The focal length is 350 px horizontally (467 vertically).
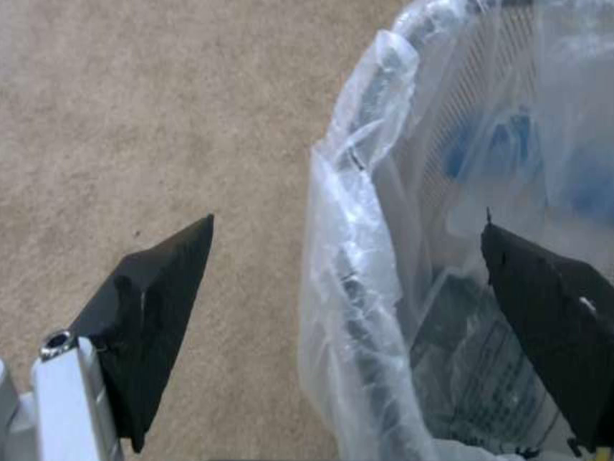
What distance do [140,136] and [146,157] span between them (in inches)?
1.24

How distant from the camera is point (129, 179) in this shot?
47.4 cm

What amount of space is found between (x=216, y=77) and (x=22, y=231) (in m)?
0.295

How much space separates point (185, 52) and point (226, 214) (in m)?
0.238

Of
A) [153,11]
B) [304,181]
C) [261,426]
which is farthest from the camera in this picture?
[153,11]

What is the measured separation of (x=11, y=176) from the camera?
49.2cm

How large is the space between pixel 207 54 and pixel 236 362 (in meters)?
0.359

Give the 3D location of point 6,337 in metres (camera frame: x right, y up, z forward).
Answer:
(-0.341, -0.091, 0.407)

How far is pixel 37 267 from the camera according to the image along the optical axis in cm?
43.6

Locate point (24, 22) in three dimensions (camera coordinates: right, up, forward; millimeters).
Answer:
(-477, 264, 611)

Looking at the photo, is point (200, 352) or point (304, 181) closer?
point (200, 352)

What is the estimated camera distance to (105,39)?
578 mm

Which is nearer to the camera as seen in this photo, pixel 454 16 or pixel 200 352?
pixel 454 16

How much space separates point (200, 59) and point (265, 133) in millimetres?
157

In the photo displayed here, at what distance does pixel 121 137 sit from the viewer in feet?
1.642

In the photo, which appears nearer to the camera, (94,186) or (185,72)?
(94,186)

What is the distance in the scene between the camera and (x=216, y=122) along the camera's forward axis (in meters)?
0.495

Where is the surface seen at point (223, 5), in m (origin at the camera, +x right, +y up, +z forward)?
(-0.136, 0.278, 0.582)

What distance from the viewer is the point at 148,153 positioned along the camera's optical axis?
48.7cm

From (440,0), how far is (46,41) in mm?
660

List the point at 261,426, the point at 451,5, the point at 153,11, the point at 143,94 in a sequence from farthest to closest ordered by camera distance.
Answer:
the point at 153,11
the point at 143,94
the point at 261,426
the point at 451,5

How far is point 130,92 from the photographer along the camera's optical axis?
53.1 centimetres

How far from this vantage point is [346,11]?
552mm
